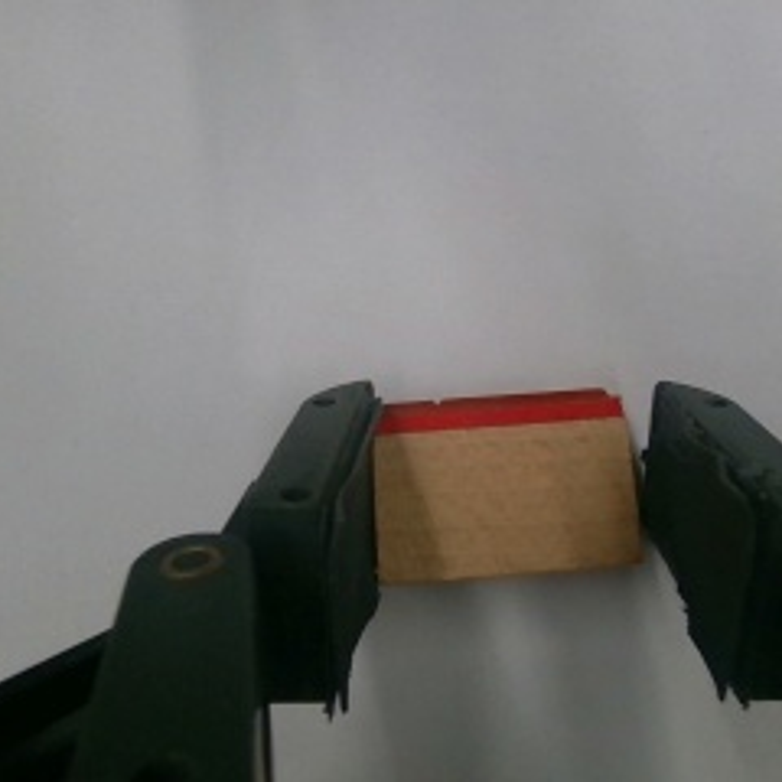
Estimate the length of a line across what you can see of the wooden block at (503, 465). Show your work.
Physical size ≈ 2.4 cm
Opposite edges: (498, 395), (512, 573)
Size in pixels = sqrt((512 - 498)^2 + (573 - 395)^2) = 179 px
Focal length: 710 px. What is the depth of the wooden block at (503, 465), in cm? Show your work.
Depth = focal length * physical size / size in pixels = 710 * 2.4 / 179 = 9.5 cm
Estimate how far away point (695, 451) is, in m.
0.076
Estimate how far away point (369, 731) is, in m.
0.102
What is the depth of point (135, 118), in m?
0.125
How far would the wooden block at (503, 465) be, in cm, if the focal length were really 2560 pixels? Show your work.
Depth = focal length * physical size / size in pixels = 2560 * 2.4 / 179 = 34.3 cm
